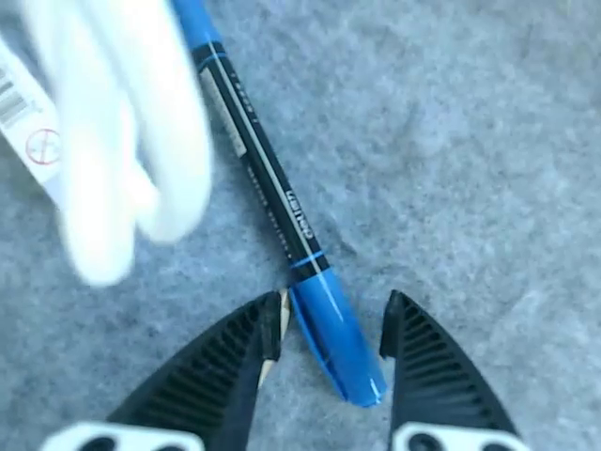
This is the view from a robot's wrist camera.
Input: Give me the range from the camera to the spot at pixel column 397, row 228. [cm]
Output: Close to 13.3 centimeters.
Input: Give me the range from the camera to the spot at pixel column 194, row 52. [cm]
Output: Close to 12.8 centimeters.
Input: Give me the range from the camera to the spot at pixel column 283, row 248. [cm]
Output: Close to 13.1 centimeters.
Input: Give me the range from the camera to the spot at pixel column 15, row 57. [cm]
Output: Close to 11.6 centimeters.
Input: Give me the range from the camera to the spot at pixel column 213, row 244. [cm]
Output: Close to 13.0 centimeters.
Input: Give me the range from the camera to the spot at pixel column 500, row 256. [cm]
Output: Close to 13.4 centimeters.
